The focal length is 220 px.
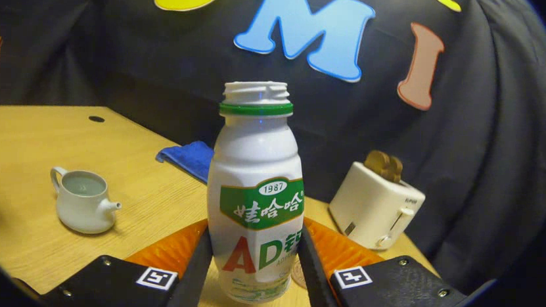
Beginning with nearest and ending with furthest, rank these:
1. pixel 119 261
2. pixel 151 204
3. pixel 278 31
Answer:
pixel 119 261, pixel 151 204, pixel 278 31

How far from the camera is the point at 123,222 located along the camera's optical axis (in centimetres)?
18.0

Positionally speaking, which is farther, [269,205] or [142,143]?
[142,143]

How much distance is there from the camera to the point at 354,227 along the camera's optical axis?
1.086ft

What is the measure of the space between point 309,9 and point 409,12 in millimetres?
343

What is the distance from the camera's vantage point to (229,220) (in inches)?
3.48

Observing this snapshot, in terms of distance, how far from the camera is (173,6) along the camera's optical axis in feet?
1.32

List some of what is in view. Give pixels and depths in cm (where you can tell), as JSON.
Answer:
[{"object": "white teapot", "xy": [82, 209]}, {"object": "white toaster", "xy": [375, 204], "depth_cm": 30.4}, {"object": "blue cloth", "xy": [187, 158], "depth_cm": 40.2}, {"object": "water bottle", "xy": [257, 198]}]

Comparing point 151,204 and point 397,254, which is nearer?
point 151,204

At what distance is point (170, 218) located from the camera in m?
0.23

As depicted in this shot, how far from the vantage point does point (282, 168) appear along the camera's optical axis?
0.09 meters

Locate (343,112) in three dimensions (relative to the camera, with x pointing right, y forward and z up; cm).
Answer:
(16.8, 46.4, 10.6)

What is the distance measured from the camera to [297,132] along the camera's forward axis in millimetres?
482

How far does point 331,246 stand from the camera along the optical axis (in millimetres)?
102

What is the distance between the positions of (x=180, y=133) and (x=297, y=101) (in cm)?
31.7

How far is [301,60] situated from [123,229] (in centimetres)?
48.1

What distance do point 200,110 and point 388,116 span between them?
47.8 cm

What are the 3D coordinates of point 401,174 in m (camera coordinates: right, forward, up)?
(0.363, 0.509, -0.077)
